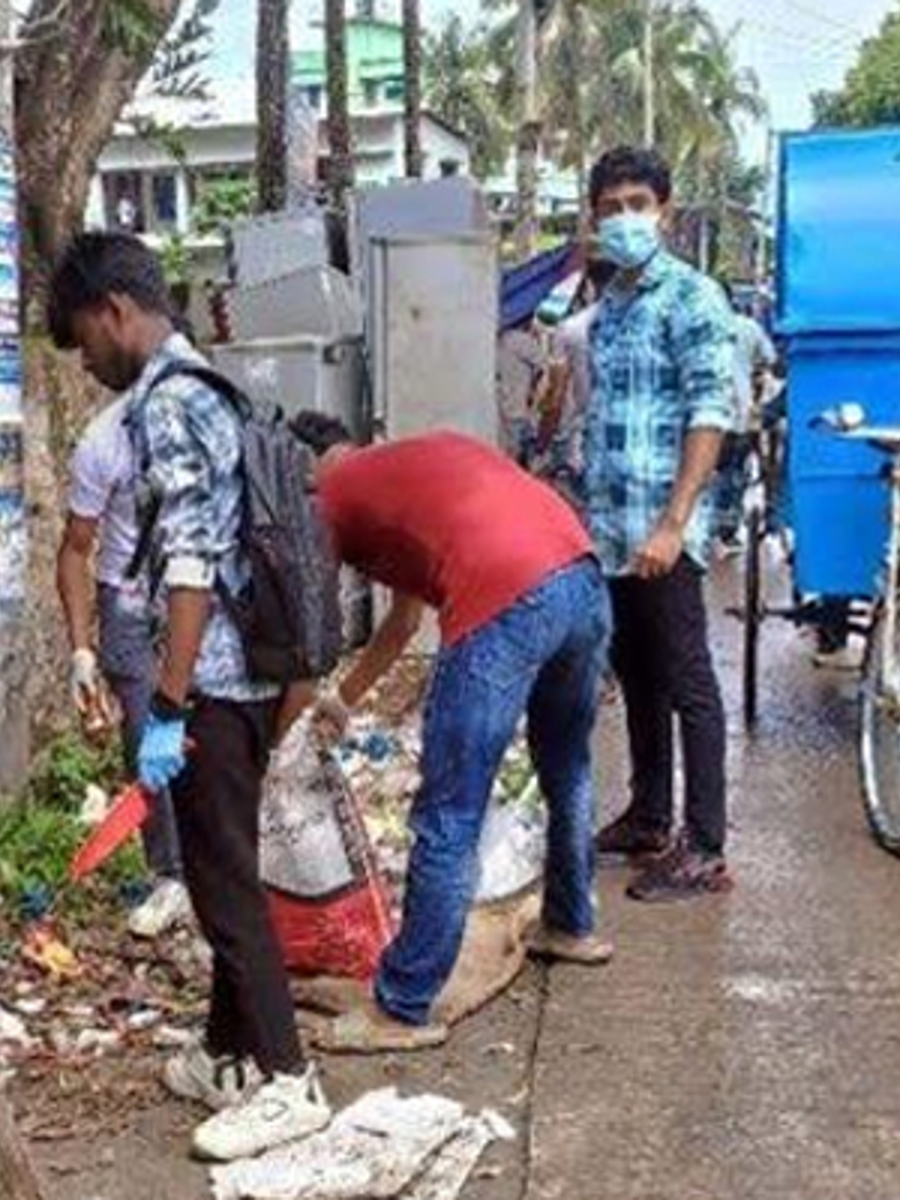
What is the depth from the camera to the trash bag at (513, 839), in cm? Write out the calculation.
Edge pixels: (516, 797), (506, 899)
True size across the line of sight ≈ 24.9 cm
Size in pixels = √((516 − 506)² + (899 − 797)²) = 102 px
Focal length ≈ 2150 px
Distance = focal length × true size / size in pixels = 2150 × 24.9 / 102 = 524.9 cm
